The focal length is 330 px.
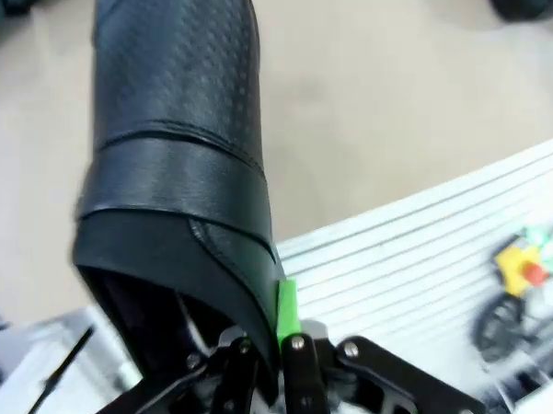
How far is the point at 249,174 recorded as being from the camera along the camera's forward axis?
11.1 cm

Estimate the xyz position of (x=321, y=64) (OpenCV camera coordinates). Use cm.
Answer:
(4.4, -13.6, 29.9)

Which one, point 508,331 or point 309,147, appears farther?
point 508,331

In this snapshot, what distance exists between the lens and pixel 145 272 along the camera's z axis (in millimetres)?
83

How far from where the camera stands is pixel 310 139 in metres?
0.320

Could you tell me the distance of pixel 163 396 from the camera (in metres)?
0.085

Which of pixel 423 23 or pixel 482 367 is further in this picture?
pixel 482 367

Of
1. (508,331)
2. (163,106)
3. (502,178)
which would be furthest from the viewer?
(508,331)

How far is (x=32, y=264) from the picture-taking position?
35.0 centimetres

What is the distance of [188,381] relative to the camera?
0.092m

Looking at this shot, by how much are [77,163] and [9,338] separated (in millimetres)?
1968

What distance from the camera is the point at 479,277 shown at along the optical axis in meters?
0.532

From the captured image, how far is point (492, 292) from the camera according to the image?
54.3cm

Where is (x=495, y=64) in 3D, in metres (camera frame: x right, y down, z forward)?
(0.252, -0.163, 0.300)

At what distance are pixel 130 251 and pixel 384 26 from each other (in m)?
0.317

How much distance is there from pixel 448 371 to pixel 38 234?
784 millimetres

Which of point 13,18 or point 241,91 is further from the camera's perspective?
point 13,18

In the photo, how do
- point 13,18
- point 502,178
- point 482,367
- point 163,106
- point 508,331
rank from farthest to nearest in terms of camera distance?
point 482,367, point 508,331, point 502,178, point 13,18, point 163,106

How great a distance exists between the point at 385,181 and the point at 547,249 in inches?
17.73

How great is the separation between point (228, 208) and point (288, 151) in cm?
23.2

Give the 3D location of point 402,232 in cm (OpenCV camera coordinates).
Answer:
(19.9, 4.0, 50.0)

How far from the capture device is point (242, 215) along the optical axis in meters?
0.103

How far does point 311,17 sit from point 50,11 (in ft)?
0.942
